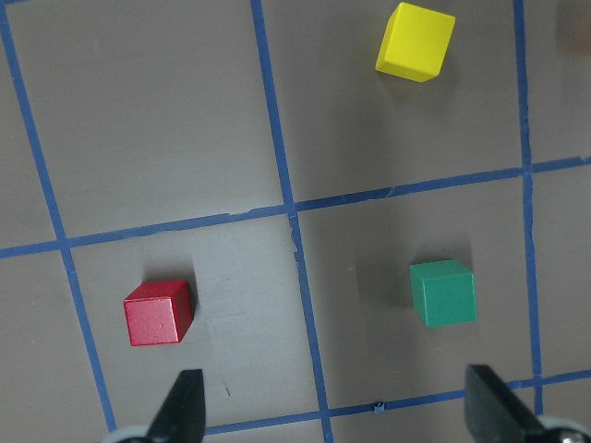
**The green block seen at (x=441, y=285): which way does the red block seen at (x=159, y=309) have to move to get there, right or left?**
right

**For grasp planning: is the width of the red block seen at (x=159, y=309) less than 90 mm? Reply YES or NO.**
YES

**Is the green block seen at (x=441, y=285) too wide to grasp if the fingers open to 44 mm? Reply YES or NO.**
YES

